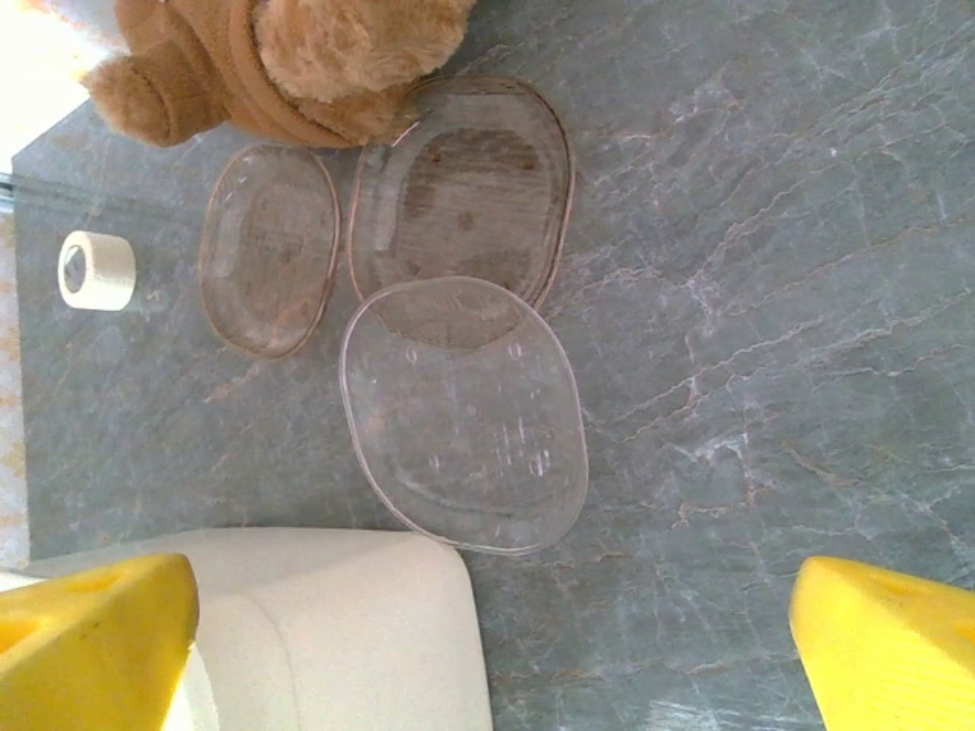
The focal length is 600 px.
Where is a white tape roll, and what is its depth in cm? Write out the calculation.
Location: (107, 288)
Endpoints: (96, 233), (96, 309)
Size in pixels = 309 − 233 = 76 px
True size ≈ 6.7 cm
Depth = focal length × true size / size in pixels = 600 × 6.7 / 76 = 52.9 cm
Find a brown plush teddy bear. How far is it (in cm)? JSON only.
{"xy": [306, 72], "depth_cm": 27.7}
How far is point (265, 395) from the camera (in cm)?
43.1
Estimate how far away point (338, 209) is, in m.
0.387
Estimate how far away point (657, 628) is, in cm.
27.6
